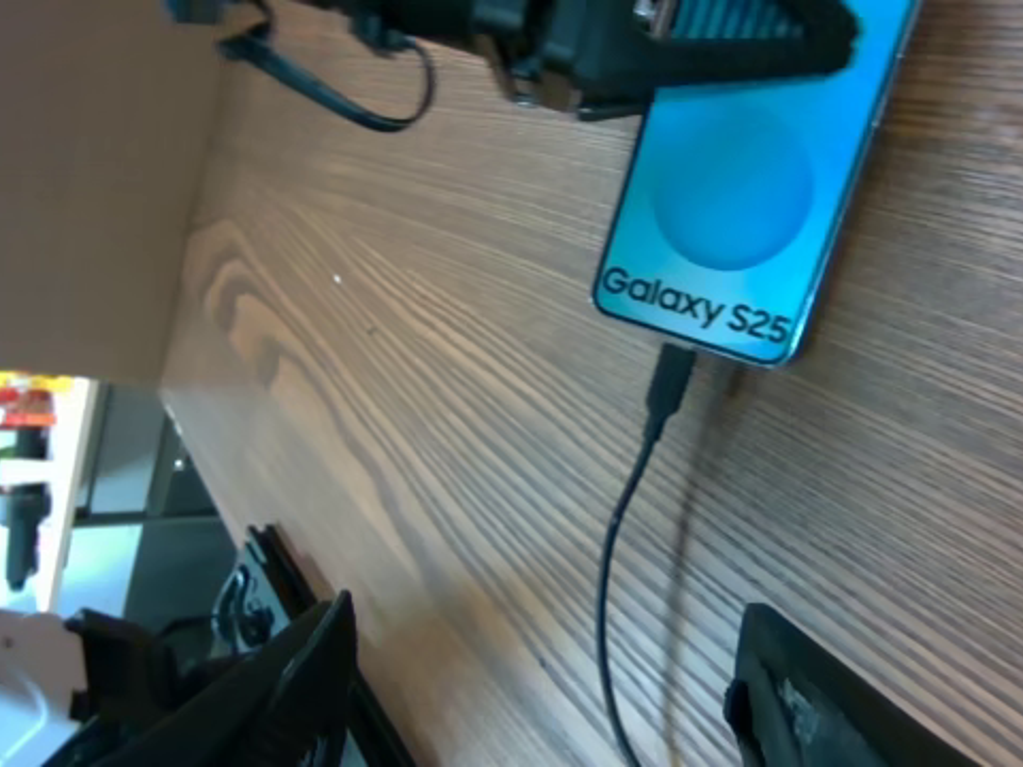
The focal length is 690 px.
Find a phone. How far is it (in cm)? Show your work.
Position in the image: (749, 156)
Opposite edges: (647, 117), (850, 188)
Size in the image = sqrt((850 - 647)^2 + (188 - 117)^2) = 215 px
Actual size ≈ 7.3 cm
Distance = focal length * actual size / size in the image = 690 * 7.3 / 215 = 23.4 cm
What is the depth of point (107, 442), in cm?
214.6
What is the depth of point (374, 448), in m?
0.422
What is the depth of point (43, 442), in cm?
194.4
